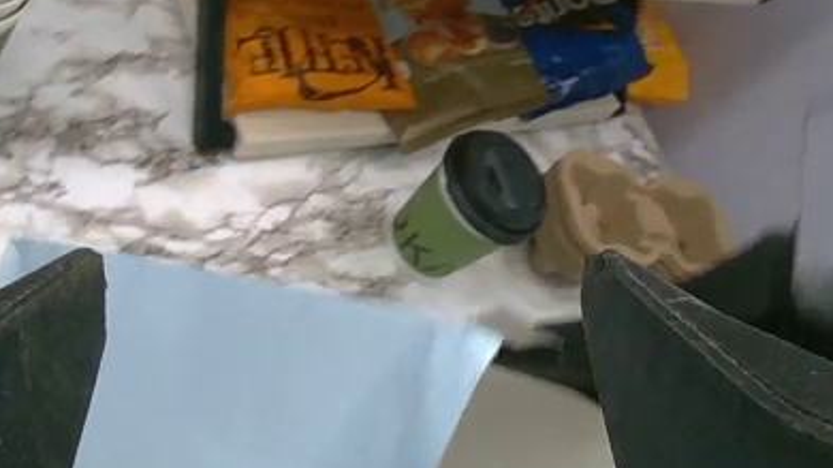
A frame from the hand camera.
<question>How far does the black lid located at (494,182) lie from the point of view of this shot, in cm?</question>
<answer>It's 60.0 cm away.</answer>
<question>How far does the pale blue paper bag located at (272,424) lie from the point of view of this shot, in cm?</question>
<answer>It's 26.4 cm away.</answer>
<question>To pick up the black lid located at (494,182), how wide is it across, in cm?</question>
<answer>Probably around 8.8 cm.</answer>
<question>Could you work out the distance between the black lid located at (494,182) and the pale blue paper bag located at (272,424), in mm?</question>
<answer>The distance is about 362 mm.</answer>
